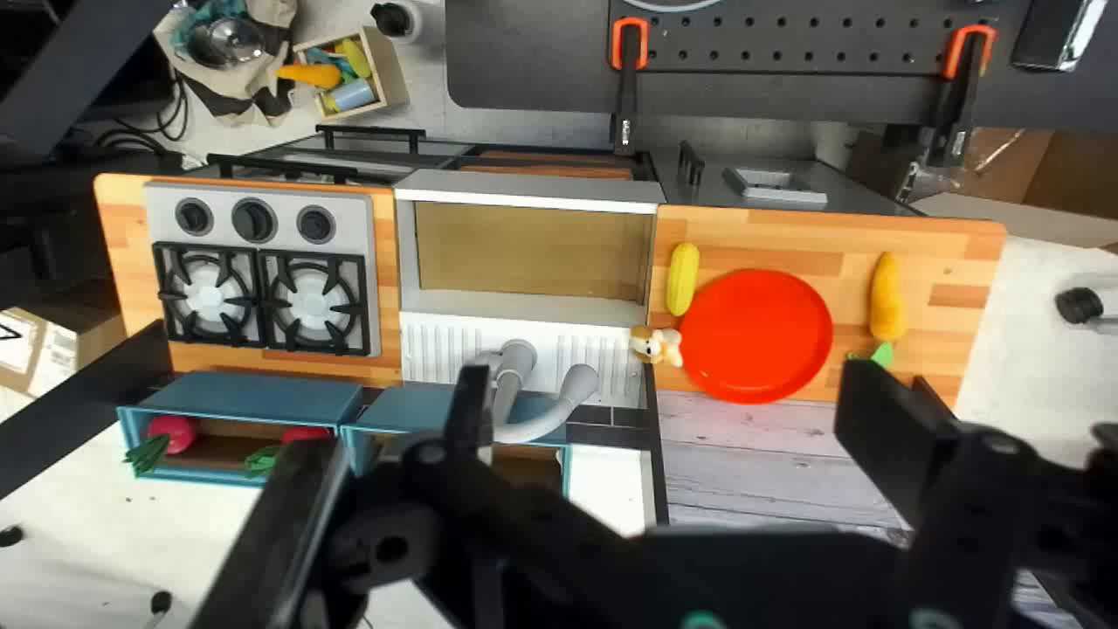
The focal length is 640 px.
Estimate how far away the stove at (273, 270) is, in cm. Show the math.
Real span ~ 30.0 cm
Opposite edges: (154, 263), (375, 276)
Span in the image = sqrt((375 - 154)**2 + (276 - 263)**2) = 221 px
Depth = focal length * real span / span in the image = 640 * 30.0 / 221 = 86.9 cm
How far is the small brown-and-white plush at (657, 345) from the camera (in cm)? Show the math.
Real span ~ 6.2 cm
Opposite edges: (630, 343), (679, 348)
Span in the image = sqrt((679 - 630)**2 + (348 - 343)**2) = 49 px
Depth = focal length * real span / span in the image = 640 * 6.2 / 49 = 81.0 cm
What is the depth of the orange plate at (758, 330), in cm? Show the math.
Real span ~ 17.5 cm
Opposite edges: (682, 336), (832, 336)
Span in the image = 832 - 682 = 150 px
Depth = focal length * real span / span in the image = 640 * 17.5 / 150 = 74.7 cm
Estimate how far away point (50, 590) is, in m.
1.962
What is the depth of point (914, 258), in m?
0.741
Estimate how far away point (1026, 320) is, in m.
1.321
